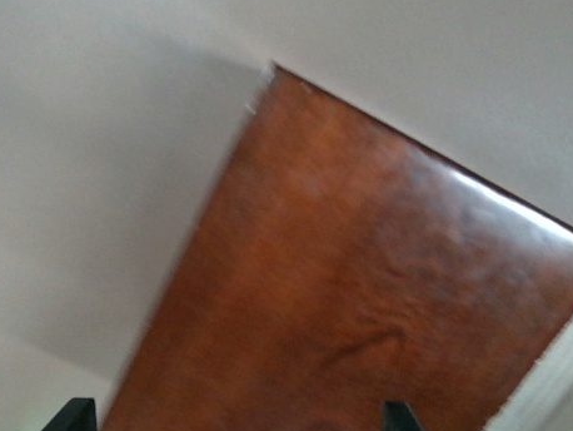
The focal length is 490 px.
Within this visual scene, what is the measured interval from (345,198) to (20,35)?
396 mm

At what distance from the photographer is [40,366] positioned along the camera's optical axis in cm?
57.6

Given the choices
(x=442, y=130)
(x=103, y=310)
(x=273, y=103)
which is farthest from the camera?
(x=103, y=310)

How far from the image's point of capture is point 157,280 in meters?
0.55

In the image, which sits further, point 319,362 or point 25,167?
point 25,167

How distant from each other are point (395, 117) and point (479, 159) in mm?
101

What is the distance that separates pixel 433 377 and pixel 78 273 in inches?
15.95

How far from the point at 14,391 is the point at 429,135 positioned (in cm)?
58.2

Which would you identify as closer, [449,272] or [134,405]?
[449,272]

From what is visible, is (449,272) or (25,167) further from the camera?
(25,167)

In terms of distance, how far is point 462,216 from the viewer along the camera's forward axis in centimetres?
31.6

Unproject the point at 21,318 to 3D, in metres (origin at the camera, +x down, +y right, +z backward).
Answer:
(0.124, -0.317, -0.561)

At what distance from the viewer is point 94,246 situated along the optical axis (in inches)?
21.29

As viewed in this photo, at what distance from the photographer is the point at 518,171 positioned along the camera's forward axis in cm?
52.3

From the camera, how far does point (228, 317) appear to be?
33.1 centimetres

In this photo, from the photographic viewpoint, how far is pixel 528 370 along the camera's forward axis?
0.34 m

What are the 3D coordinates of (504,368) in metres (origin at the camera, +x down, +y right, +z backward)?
(0.109, 0.155, -0.342)

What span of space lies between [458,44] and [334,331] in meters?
0.33

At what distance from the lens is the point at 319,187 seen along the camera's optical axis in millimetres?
311

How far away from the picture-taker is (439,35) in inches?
19.40

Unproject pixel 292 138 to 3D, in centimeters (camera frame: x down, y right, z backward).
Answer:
(-4.7, 0.3, -30.4)

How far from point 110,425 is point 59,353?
0.870 ft

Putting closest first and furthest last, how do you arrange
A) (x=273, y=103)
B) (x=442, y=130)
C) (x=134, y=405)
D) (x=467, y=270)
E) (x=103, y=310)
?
(x=273, y=103) < (x=467, y=270) < (x=134, y=405) < (x=442, y=130) < (x=103, y=310)
